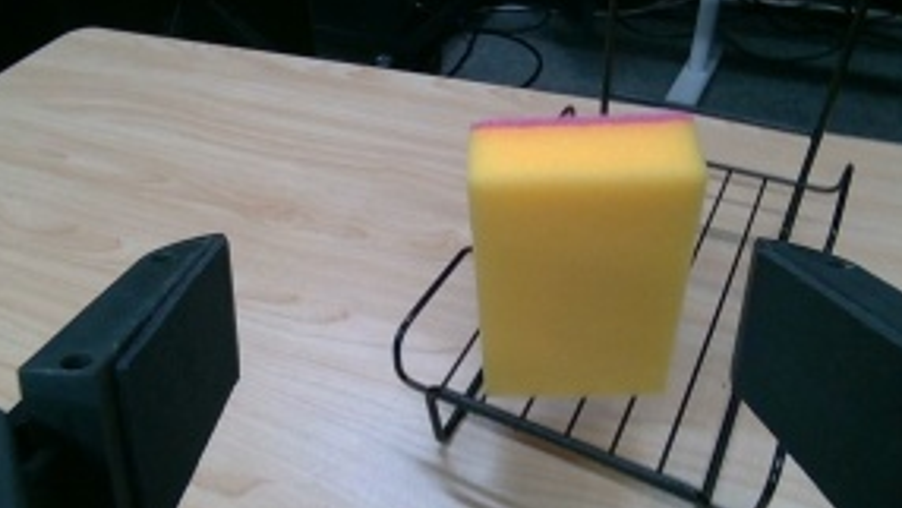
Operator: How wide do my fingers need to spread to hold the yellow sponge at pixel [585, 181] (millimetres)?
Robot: The yellow sponge at pixel [585, 181] has a width of 66 mm.
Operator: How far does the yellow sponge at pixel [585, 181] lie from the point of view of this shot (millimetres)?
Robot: The yellow sponge at pixel [585, 181] appears at a camera distance of 199 mm.
